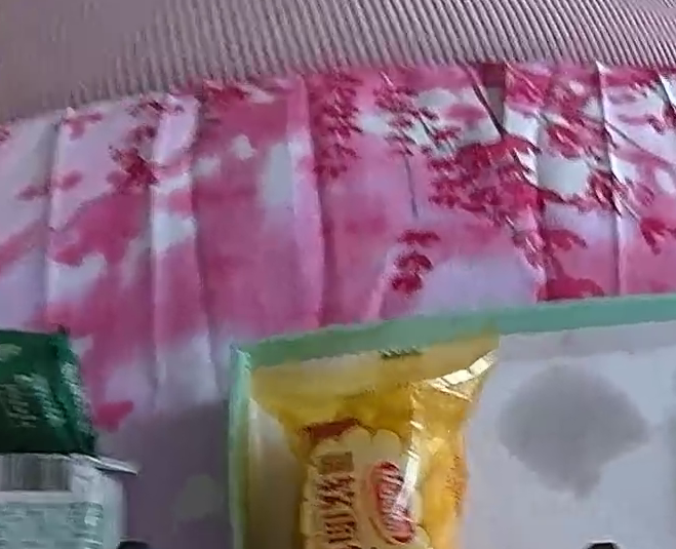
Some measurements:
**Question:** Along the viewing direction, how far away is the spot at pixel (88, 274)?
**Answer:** Roughly 24 cm

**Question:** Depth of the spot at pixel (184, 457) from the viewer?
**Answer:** Roughly 20 cm

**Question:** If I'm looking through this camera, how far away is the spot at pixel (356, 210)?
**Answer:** Roughly 26 cm

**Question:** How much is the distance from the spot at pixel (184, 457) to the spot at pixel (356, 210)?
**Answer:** Roughly 12 cm

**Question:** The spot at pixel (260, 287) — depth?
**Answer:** Roughly 24 cm

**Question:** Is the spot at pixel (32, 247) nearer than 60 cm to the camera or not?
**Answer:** Yes

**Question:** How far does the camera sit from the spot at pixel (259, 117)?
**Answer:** Roughly 30 cm

